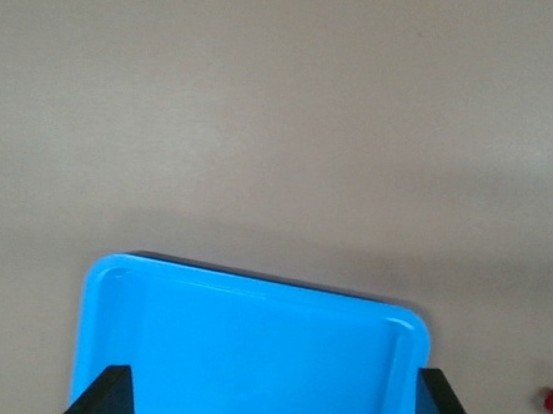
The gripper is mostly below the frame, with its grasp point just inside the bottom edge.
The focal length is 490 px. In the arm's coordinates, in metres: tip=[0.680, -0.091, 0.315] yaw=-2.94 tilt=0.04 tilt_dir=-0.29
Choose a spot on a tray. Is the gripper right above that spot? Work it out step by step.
Tray: at (262, 369)
Spot straight below the gripper: (307, 253)
Error right in the picture ~ -0.048 m
Error up in the picture ~ -0.120 m
Picture right, in the arm's axes = (cos(yaw), sin(yaw)) = (cos(-2.94), sin(-2.94)) = (-0.980, -0.200)
Picture up, in the arm's axes = (-sin(yaw), cos(yaw)) = (0.200, -0.980)
Move = error right * picture right + error up * picture up = -0.048 * (-0.980, -0.200) + (-0.120) * (0.200, -0.980) = (0.023, 0.127) m
New position = tip + move = (0.680, -0.091) + (0.023, 0.127) = (0.703, 0.036) m
Distance to move = sqrt(0.023**2 + 0.127**2) = 0.129 m
Lined up (within 0.02 m)? 0.129 >= 0.02, so no
